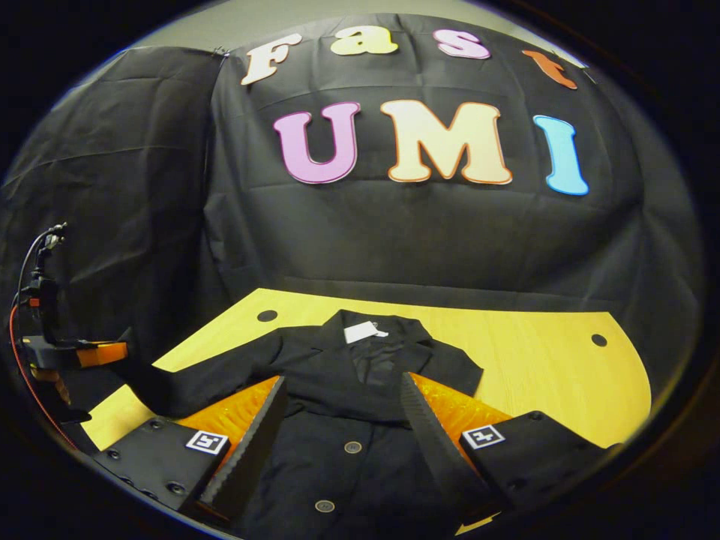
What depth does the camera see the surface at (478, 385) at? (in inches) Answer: It's about 12.4 inches away.
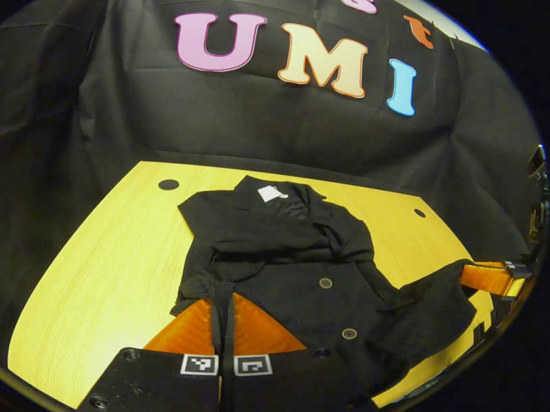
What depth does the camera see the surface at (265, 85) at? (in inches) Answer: It's about 24.3 inches away.
